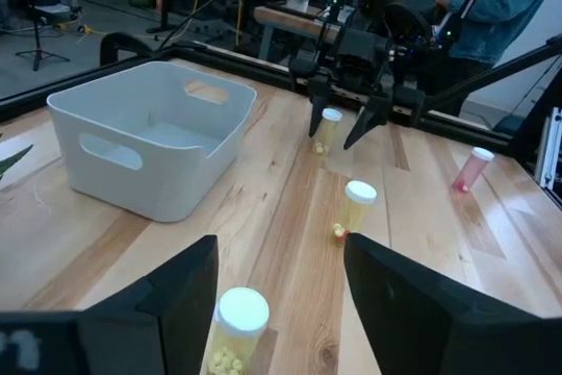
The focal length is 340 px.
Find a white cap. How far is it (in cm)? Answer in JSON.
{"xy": [244, 310], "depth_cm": 18.3}
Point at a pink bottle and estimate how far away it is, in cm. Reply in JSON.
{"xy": [482, 156], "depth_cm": 46.4}
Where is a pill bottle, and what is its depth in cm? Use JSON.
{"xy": [359, 197], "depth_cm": 30.8}
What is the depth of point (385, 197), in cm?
43.5
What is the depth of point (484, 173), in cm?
57.7
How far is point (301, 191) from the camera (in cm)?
40.3
